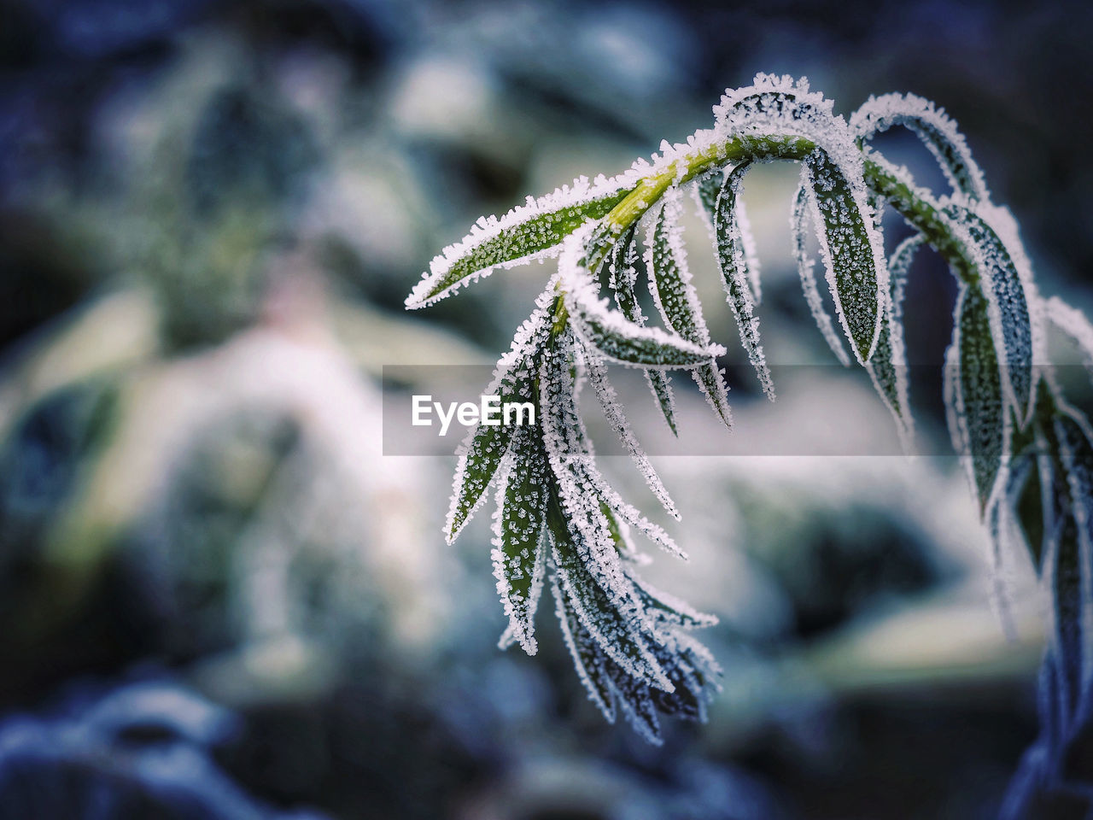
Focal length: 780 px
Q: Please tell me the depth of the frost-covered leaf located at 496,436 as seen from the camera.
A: 12 cm
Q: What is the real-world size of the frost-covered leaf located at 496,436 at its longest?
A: 4 cm
